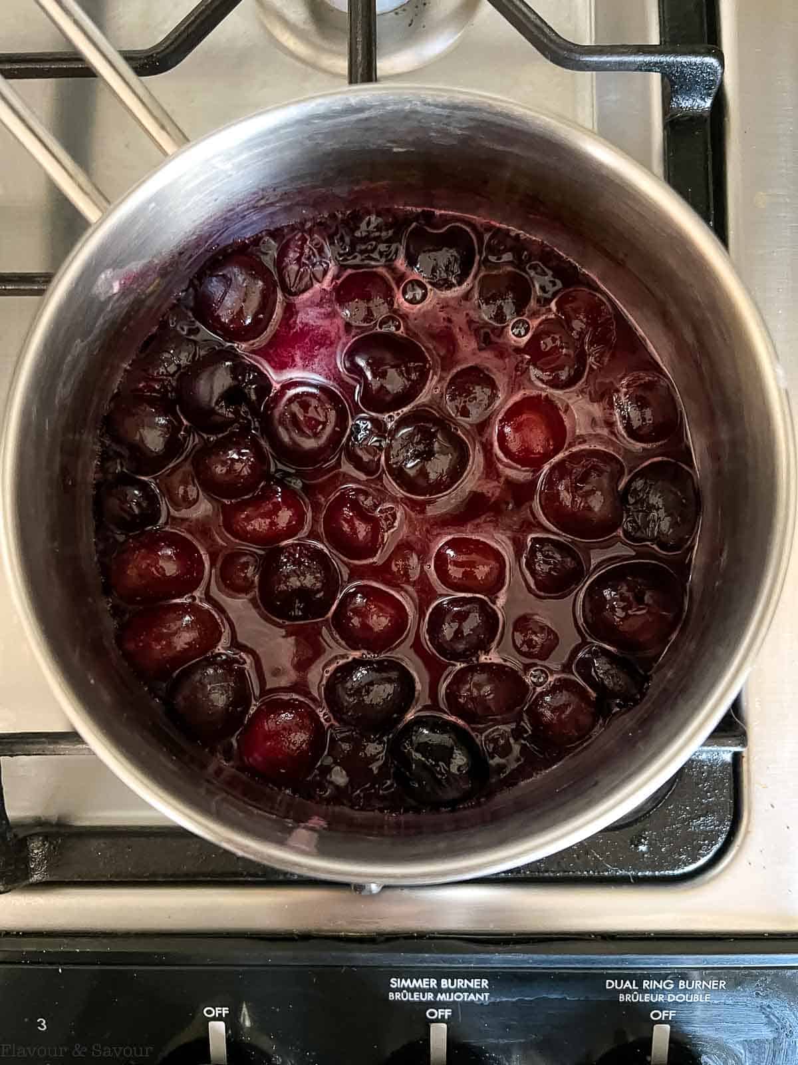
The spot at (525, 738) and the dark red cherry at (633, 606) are 4.1 cm apart.
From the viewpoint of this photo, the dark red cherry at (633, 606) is 33.7 cm away.
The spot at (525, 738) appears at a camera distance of 34.3 cm.
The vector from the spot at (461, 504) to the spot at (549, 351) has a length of 4.3 cm.
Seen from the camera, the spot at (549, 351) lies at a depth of 35.1 cm.
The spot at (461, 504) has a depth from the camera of 35.2 cm.
